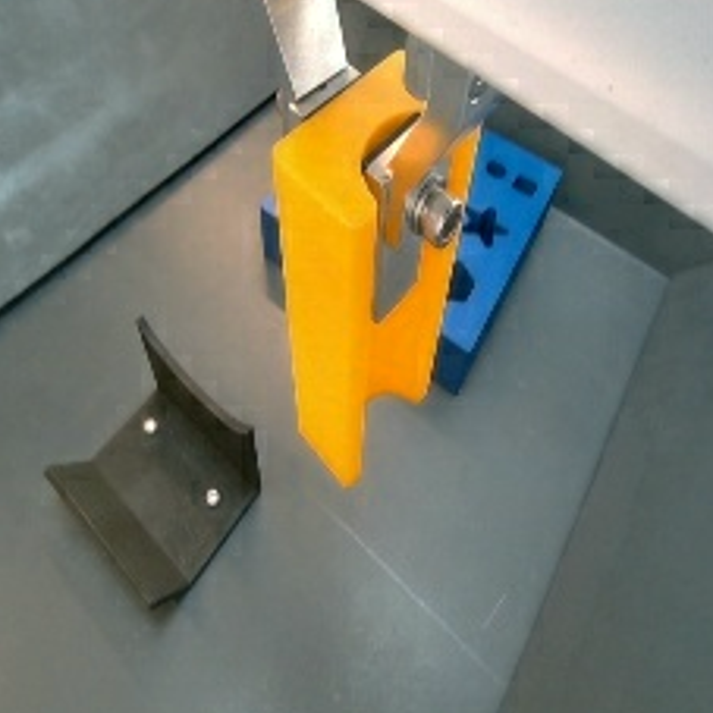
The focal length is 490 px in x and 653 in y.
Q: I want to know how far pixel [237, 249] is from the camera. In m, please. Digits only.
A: 0.52
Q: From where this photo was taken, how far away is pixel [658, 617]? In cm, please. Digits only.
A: 31
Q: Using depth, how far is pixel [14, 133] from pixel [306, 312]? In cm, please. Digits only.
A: 48
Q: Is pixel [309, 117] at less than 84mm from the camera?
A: nope
